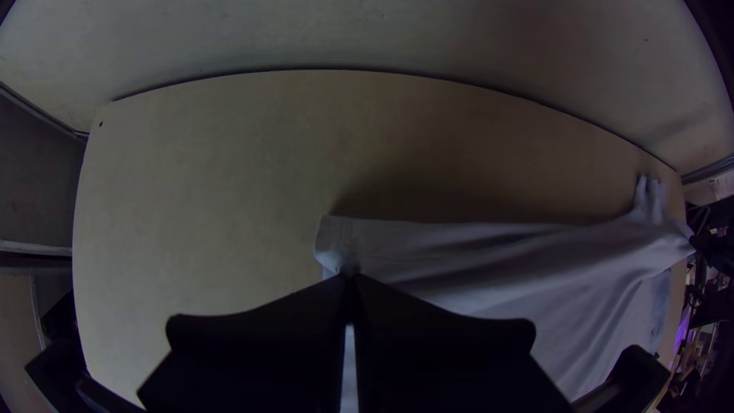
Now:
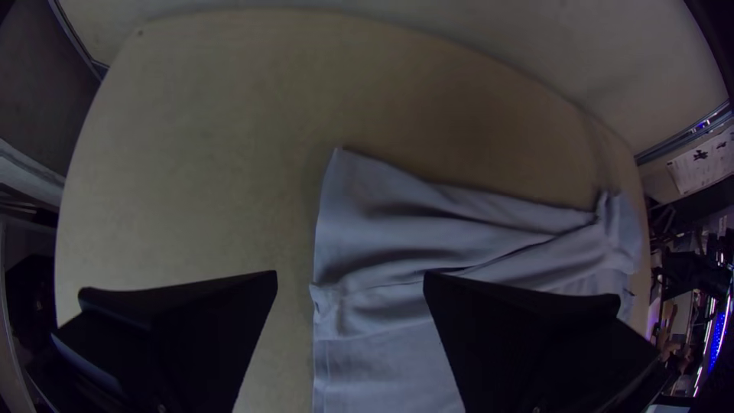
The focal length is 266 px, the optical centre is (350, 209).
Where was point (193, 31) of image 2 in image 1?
[151, 124]
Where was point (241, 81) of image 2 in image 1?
[212, 219]
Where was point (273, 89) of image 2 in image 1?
[251, 234]
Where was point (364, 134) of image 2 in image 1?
hidden
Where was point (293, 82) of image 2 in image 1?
[276, 218]
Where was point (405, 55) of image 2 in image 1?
[436, 134]
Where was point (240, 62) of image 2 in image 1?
[206, 184]
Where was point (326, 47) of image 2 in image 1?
[318, 142]
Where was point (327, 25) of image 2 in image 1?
[320, 96]
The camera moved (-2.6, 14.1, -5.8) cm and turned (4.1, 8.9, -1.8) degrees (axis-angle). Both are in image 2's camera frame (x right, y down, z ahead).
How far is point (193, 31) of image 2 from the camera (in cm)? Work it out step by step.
Match in image 1: (151, 124)
Lens distortion: too large to triangulate
Depth ~ 22.3 cm
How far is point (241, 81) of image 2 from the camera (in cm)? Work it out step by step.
Match in image 1: (212, 219)
Lens distortion: too large to triangulate
Depth ~ 22.0 cm
